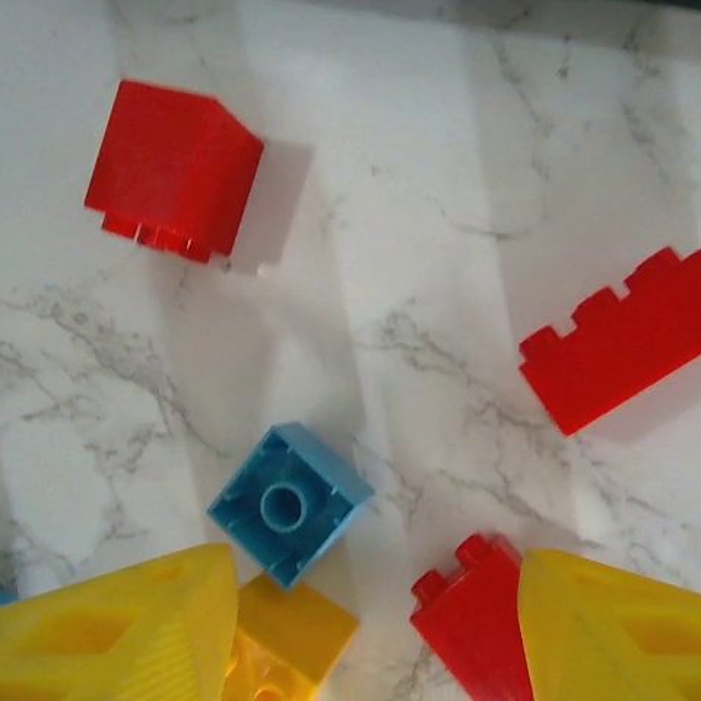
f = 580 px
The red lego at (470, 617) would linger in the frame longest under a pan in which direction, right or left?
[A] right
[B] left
A

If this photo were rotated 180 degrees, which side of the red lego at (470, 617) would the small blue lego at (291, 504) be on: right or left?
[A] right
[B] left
A

